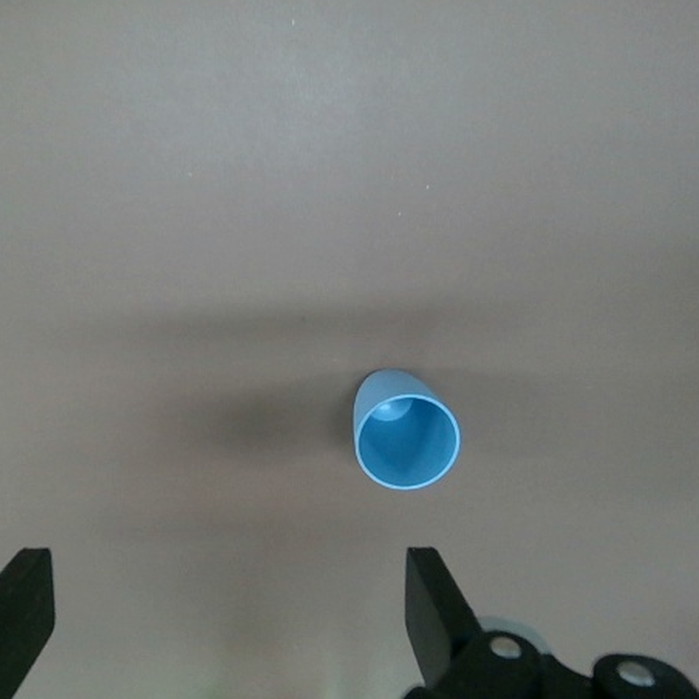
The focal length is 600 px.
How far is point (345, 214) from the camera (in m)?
0.51
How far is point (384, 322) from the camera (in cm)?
53.1
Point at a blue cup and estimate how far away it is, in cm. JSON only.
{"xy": [407, 435], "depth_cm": 52.6}
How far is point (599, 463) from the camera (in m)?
0.56
